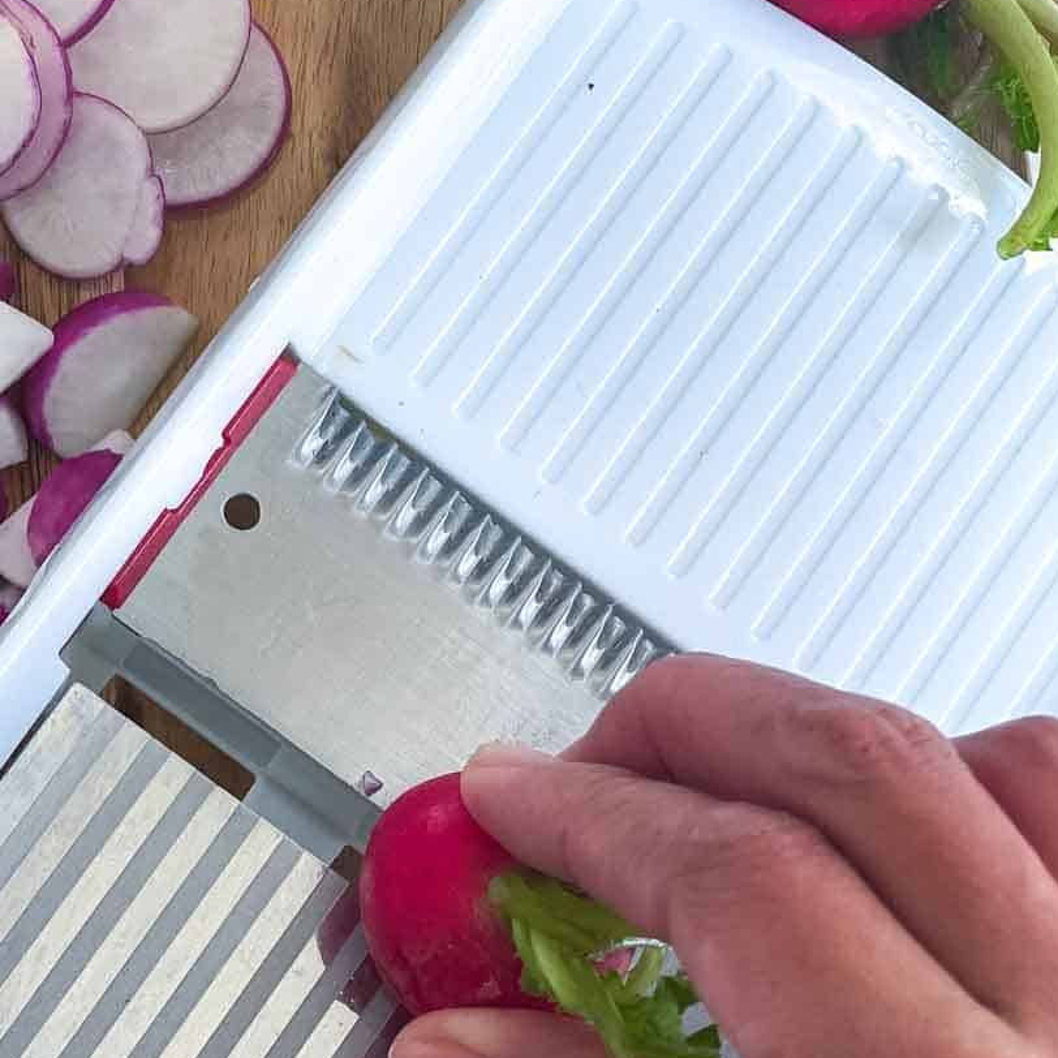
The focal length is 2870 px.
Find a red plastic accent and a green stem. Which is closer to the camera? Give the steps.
Red plastic accent: pixel (201, 486), depth: about 39.9 cm
Green stem: pixel (1041, 94), depth: about 44.6 cm
Comparison: 39.9 < 44.6
Closer: red plastic accent
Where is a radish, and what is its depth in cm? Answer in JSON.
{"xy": [514, 938], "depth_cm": 37.1}
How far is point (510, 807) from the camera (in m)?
0.359
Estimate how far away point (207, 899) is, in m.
0.380
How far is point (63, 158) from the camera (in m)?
0.465
